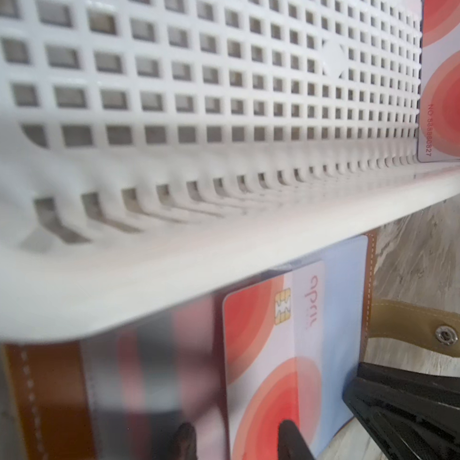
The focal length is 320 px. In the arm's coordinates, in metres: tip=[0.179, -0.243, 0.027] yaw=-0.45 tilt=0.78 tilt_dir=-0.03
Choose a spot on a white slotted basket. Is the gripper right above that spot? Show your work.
White slotted basket: at (77, 140)
Spot straight below the gripper: (212, 427)
Gap right in the picture ≈ -0.032 m
Gap up in the picture ≈ 0.079 m
Picture right, in the arm's axes = (cos(yaw), sin(yaw)) = (cos(-0.45), sin(-0.45)) = (0.900, -0.435)
Picture up, in the arm's axes = (-sin(yaw), cos(yaw)) = (0.435, 0.900)
Move = gap right * picture right + gap up * picture up = -0.032 * (0.900, -0.435) + 0.079 * (0.435, 0.900) = (0.006, 0.085) m
Goal = tip + move = (0.179, -0.243) + (0.006, 0.085) = (0.185, -0.158) m
Distance to move = sqrt(0.006^2 + 0.085^2) = 0.085 m
Lined up (within 0.02 m)? 0.085 >= 0.02, so no
